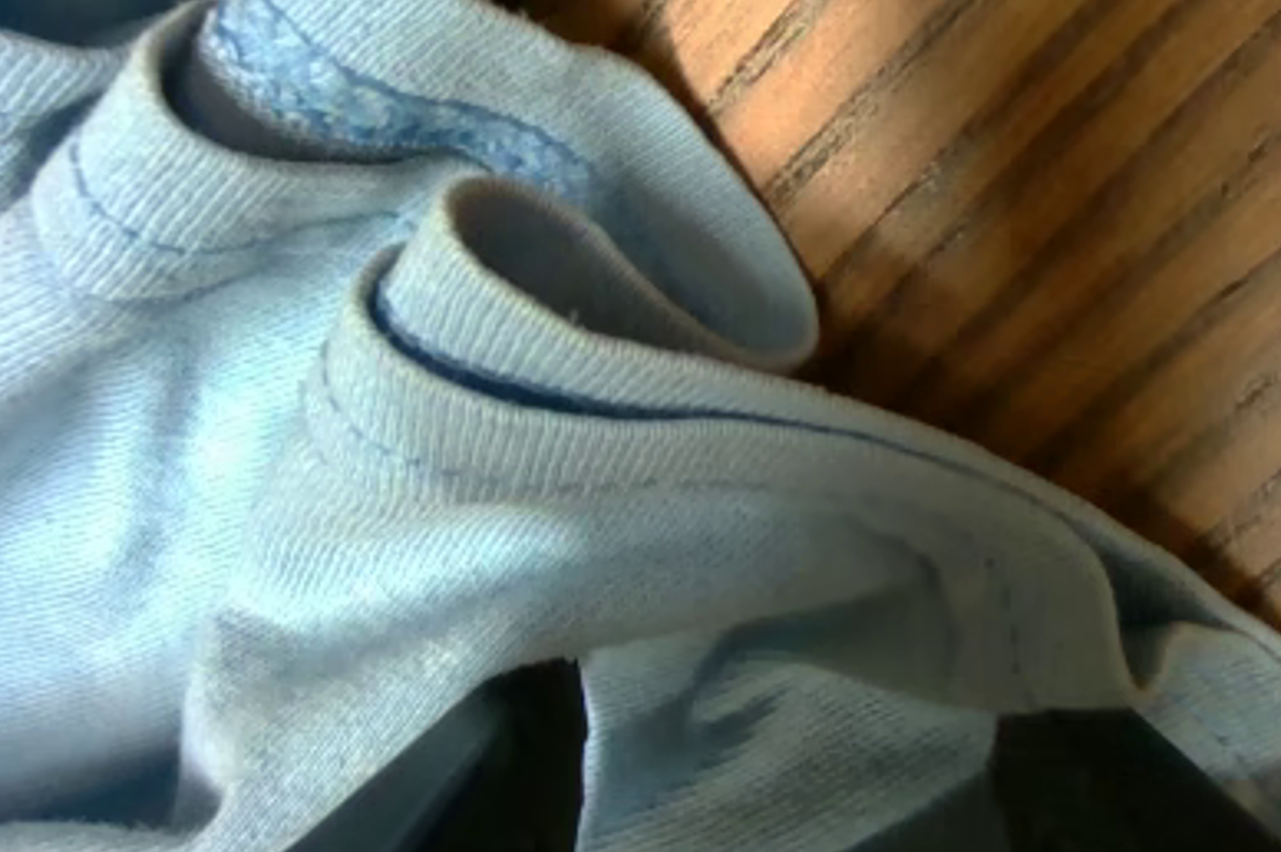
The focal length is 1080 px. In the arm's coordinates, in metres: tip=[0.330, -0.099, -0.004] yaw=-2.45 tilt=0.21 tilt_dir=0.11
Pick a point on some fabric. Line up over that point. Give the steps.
Fabric: pixel (282, 305)
Going straight down, the gripper lands at: (787, 706)
Gap right in the picture ≈ -0.044 m
Gap up in the picture ≈ 0.035 m
Picture right, in the arm's axes = (cos(yaw), sin(yaw)) = (cos(-2.45), sin(-2.45)) = (-0.770, -0.638)
Picture up, in the arm's axes = (-sin(yaw), cos(yaw)) = (0.638, -0.770)
Move = gap right × picture right + gap up × picture up = -0.044 × (-0.770, -0.638) + 0.035 × (0.638, -0.770) = (0.056, 0.001) m
Goal = tip + move = (0.330, -0.099) + (0.056, 0.001) = (0.386, -0.098) m
Length of the move = √(0.056² + 0.001²) = 0.056 m
Already lined up (within 0.02 m)? 0.056 ≥ 0.02, so no
